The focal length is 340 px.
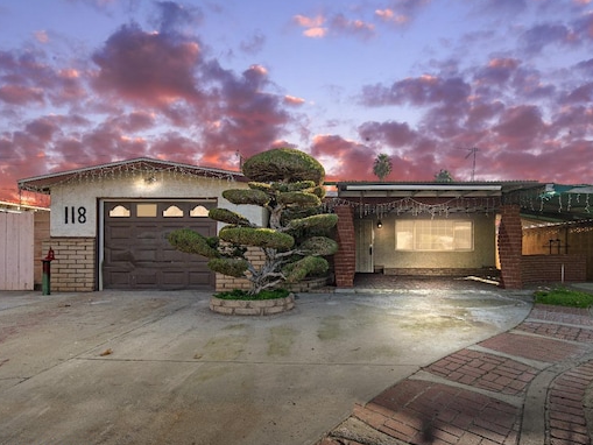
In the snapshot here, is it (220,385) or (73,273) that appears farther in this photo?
(73,273)

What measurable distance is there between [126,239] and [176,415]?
8369mm

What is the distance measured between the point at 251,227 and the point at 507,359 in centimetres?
476

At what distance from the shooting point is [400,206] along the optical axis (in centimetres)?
1152

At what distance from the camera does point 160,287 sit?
9846mm

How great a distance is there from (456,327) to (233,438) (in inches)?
164

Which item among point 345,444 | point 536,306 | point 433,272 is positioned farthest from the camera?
point 433,272

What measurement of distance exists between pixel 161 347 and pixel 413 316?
13.9ft

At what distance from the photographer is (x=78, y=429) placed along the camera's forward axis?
8.48 ft

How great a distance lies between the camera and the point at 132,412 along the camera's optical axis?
2.80m

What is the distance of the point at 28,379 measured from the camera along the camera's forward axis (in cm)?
358

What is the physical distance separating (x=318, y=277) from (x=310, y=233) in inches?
53.7

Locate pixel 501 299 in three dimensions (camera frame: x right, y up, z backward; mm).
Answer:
(4936, -1868, -7788)

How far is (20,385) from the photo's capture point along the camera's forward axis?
3.45 metres

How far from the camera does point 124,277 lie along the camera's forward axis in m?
10.0

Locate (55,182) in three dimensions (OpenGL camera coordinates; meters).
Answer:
(-6.49, 1.07, -9.70)

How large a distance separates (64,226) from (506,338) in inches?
433

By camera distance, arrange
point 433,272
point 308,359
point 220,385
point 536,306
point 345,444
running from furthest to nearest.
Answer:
point 433,272
point 536,306
point 308,359
point 220,385
point 345,444

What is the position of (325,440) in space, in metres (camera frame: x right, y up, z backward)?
(0.20, -1.51, -2.28)

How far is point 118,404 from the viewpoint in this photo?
2.95 meters

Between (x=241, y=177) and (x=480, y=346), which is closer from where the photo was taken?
(x=480, y=346)

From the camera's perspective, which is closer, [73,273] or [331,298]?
[331,298]

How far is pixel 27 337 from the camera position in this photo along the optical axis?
517cm
